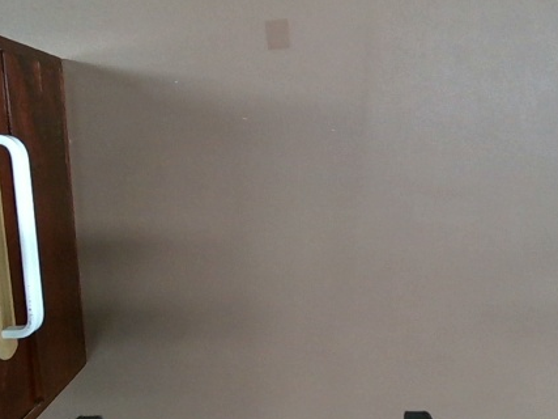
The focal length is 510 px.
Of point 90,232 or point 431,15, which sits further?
point 90,232

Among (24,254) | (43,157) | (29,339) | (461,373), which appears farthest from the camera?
(461,373)

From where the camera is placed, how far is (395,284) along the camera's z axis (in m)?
0.568

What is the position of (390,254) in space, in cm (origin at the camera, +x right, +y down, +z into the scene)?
(12.4, 5.1, 56.3)

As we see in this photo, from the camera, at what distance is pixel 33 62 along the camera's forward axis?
1.607 feet

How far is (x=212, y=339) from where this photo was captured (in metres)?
0.584

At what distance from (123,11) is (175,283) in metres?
0.294

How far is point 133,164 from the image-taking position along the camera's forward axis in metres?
0.557

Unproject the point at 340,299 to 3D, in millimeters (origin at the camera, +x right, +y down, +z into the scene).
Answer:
(70, 102, 572)

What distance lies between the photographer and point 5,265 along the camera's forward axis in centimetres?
42.3

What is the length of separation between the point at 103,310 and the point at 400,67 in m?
0.425

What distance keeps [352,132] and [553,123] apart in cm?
21.5

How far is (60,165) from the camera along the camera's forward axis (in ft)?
1.761

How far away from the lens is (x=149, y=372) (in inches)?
23.29

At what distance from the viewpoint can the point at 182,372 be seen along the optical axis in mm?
590

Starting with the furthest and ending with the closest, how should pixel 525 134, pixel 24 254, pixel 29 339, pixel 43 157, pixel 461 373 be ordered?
1. pixel 461 373
2. pixel 525 134
3. pixel 43 157
4. pixel 29 339
5. pixel 24 254

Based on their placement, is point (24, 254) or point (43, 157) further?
point (43, 157)

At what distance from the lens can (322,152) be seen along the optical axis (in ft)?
1.802

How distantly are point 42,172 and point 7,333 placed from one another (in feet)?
0.525

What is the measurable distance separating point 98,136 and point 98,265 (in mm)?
143

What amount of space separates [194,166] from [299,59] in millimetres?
160

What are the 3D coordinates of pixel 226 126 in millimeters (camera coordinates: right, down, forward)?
(-56, -88, 548)
